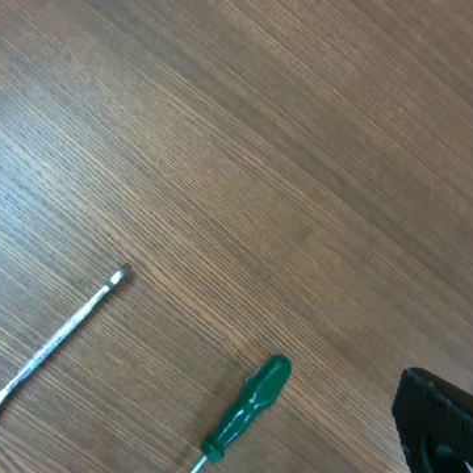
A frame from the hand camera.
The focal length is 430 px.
From the camera's view, which side of the green-handled screwdriver at pixel column 266, row 381 faces away from the thin metal shaft at pixel column 120, row 276, left or right, so a sideways reach there won't hit the thin metal shaft at pixel column 120, row 276? Answer: right
If this photo were printed as a transparency, would the thin metal shaft at pixel column 120, row 276 appear on the right or left when viewed face-down? Answer: right
